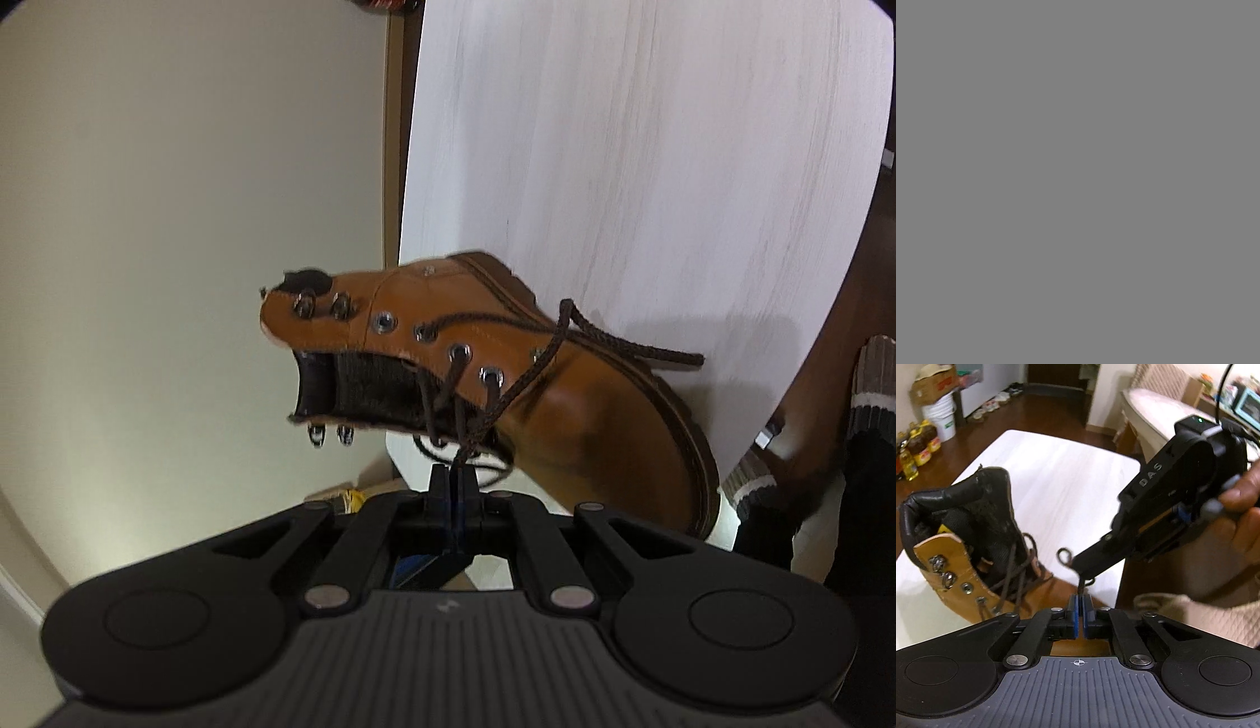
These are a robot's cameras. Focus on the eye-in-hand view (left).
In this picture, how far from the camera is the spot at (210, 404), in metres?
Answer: 1.71 m
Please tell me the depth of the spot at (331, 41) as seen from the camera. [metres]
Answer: 1.17 m
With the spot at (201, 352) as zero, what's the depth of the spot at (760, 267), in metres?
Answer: -1.43 m
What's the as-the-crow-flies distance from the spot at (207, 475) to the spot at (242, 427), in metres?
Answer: 0.36 m
